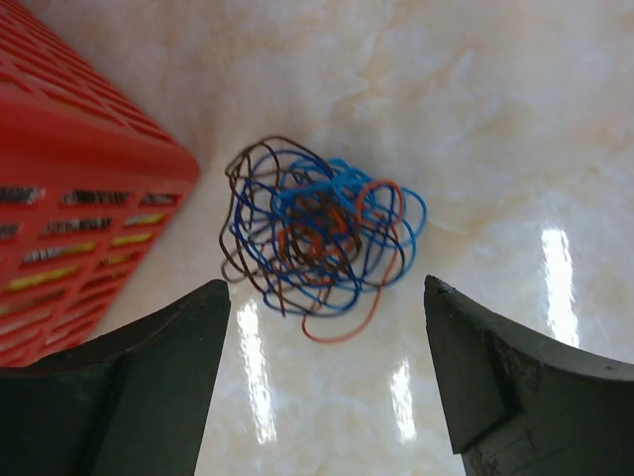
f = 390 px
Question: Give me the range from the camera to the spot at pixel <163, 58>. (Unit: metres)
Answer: roughly 0.24 m

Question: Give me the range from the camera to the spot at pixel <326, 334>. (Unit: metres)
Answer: roughly 0.23 m

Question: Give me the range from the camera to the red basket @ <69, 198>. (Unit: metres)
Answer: roughly 0.14 m

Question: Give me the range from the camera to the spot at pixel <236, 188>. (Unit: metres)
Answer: roughly 0.24 m

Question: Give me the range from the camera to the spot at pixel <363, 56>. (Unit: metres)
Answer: roughly 0.21 m

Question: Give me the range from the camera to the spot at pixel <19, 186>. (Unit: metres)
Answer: roughly 0.12 m

